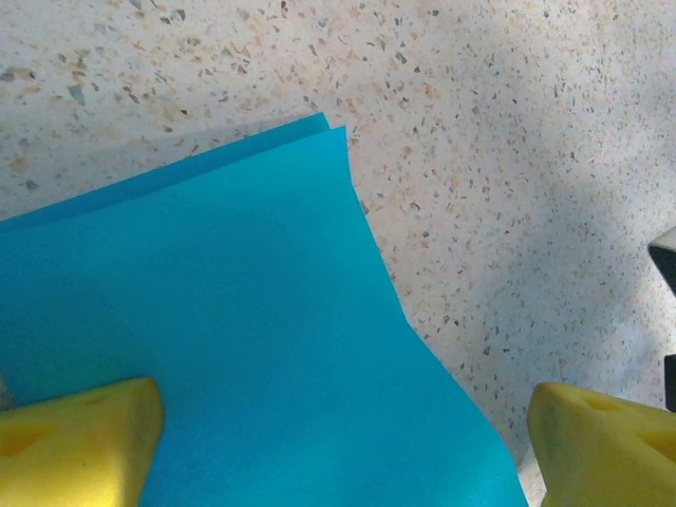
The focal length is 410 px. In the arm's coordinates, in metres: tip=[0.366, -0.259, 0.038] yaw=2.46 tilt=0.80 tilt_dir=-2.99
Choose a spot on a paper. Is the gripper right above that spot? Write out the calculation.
Paper: at (243, 317)
Spot straight below the gripper: (296, 384)
Offset right in the picture ≈ -0.016 m
Offset up in the picture ≈ 0.018 m
Picture right, in the arm's axes = (cos(yaw), sin(yaw)) = (cos(2.46), sin(2.46)) = (-0.777, 0.630)
Picture up, in the arm's axes = (-sin(yaw), cos(yaw)) = (-0.630, -0.777)
Move = offset right * picture right + offset up * picture up = -0.016 * (-0.777, 0.630) + 0.018 * (-0.630, -0.777) = (0.001, -0.024) m
New position = tip + move = (0.366, -0.259) + (0.001, -0.024) = (0.367, -0.283) m
Length of the move = sqrt(0.001^2 + (-0.024)^2) = 0.024 m
Lined up (within 0.02 m)? 0.024 >= 0.02, so no
